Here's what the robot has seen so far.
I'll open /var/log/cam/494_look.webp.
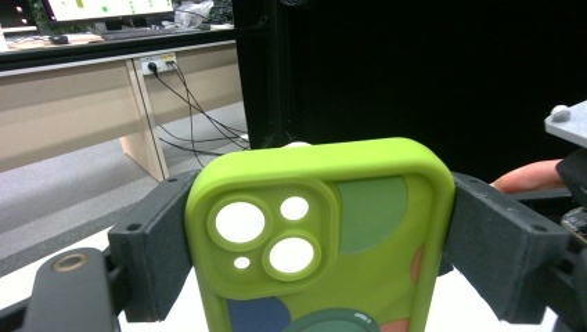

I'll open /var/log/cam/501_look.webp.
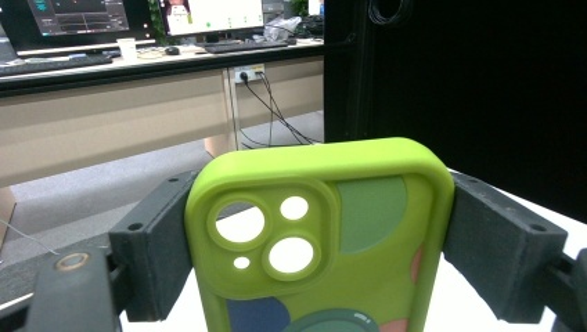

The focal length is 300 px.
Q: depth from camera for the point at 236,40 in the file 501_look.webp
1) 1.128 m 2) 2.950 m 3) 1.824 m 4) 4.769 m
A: 3
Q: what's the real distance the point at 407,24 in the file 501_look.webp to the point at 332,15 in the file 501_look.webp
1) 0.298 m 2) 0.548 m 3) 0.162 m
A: 1
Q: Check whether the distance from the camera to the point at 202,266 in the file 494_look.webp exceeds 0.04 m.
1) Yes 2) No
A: 1
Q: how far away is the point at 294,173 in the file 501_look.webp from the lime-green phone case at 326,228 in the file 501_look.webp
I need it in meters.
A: 0.019 m.
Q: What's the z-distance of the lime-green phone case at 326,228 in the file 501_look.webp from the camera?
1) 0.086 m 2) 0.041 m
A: 1
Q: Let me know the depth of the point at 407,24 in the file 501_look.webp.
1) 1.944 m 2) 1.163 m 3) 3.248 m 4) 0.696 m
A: 2
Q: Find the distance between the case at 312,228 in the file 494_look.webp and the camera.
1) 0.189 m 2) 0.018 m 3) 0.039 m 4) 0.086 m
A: 4
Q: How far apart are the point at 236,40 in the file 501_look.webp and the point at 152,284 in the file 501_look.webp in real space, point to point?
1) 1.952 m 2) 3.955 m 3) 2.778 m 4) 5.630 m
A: 1
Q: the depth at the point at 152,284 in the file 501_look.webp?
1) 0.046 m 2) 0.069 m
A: 2
